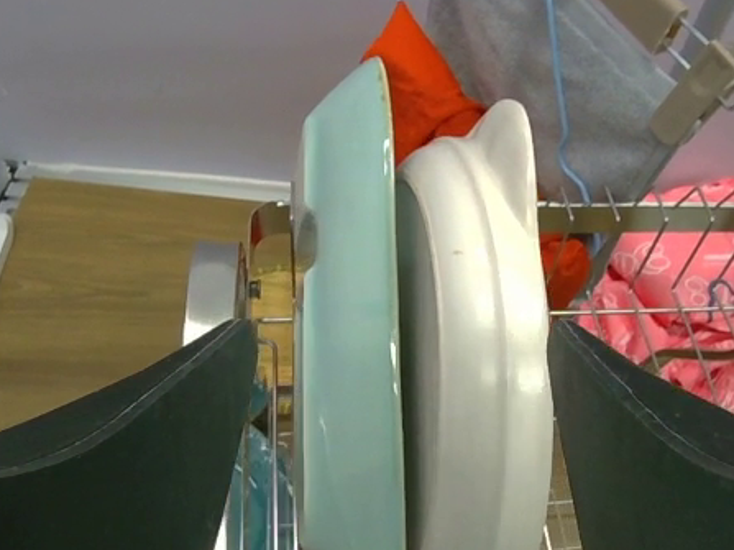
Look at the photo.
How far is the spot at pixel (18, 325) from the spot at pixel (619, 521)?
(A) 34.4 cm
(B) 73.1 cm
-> (B) 73.1 cm
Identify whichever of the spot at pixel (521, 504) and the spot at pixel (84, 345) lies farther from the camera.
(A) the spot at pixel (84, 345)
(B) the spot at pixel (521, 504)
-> (A) the spot at pixel (84, 345)
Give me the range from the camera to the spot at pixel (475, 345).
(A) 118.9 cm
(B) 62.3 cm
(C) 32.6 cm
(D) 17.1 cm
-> (D) 17.1 cm
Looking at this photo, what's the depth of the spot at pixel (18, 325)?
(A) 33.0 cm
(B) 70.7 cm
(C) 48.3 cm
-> (B) 70.7 cm
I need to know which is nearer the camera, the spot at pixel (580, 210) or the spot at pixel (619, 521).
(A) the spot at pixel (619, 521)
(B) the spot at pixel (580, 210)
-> (A) the spot at pixel (619, 521)
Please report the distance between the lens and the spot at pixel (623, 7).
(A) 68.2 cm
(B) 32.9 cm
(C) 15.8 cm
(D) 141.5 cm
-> (B) 32.9 cm
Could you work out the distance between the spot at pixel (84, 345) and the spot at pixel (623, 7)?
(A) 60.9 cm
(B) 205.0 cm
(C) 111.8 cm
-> (A) 60.9 cm
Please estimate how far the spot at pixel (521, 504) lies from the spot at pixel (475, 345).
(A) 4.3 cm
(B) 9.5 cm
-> (A) 4.3 cm
